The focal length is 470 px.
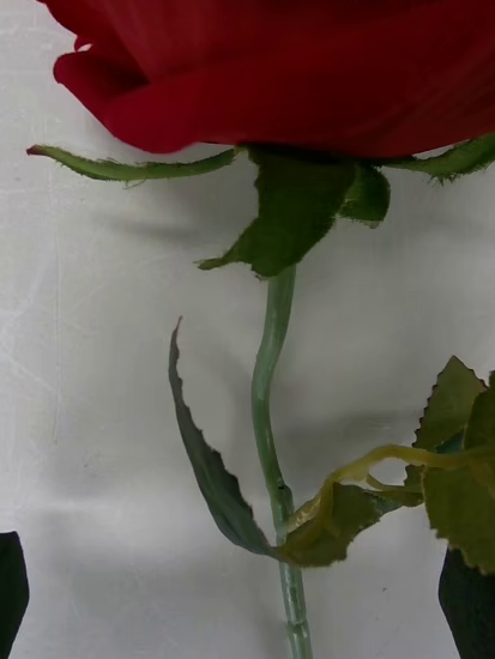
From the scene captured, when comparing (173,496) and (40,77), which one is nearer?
(40,77)

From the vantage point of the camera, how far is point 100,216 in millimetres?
104

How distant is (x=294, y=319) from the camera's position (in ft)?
0.37

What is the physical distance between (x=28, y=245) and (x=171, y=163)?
3.8 centimetres

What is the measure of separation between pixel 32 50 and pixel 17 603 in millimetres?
117

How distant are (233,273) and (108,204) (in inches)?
1.26

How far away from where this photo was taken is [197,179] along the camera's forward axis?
0.10m

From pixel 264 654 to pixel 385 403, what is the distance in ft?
0.29

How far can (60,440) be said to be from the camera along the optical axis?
0.12 m

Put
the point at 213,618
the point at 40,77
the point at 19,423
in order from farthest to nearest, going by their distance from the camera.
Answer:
the point at 213,618, the point at 19,423, the point at 40,77

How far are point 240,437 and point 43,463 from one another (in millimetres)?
51

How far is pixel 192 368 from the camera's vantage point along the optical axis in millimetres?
116

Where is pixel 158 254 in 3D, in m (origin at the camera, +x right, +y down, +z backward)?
(-0.020, -0.017, -0.107)

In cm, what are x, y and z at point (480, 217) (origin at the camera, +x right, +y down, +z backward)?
(5.5, -2.6, -11.1)

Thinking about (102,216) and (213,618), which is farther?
(213,618)

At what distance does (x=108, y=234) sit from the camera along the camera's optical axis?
0.10 meters

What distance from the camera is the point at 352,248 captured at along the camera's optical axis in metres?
0.11

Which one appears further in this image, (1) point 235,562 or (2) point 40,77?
(1) point 235,562

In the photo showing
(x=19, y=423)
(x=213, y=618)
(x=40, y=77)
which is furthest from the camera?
(x=213, y=618)

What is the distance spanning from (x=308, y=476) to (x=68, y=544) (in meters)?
0.07

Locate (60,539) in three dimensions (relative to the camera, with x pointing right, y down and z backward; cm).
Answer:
(-5.0, 5.7, -12.6)

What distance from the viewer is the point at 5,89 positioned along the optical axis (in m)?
0.10

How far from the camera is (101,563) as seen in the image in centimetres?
13.0
